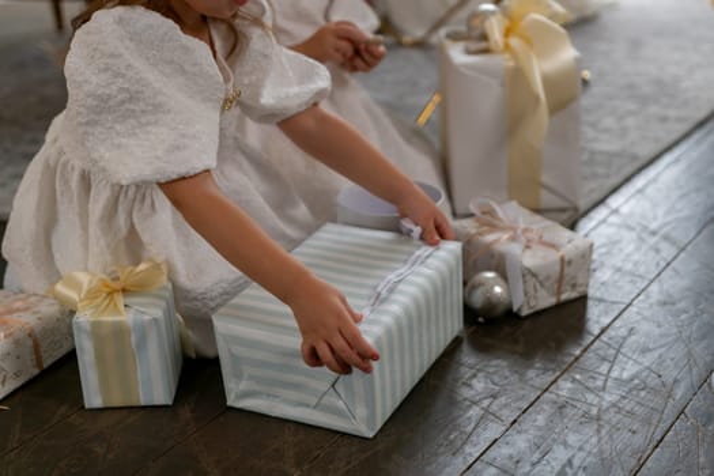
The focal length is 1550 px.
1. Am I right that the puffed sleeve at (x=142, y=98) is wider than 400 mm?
nope
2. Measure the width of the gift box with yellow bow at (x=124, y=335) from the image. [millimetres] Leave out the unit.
124
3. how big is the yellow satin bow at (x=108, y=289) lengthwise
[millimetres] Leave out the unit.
130
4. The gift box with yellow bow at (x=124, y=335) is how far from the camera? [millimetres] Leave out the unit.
1805
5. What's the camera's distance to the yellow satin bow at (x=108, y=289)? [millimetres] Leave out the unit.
1843
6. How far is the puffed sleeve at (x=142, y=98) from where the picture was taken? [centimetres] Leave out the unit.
174.7
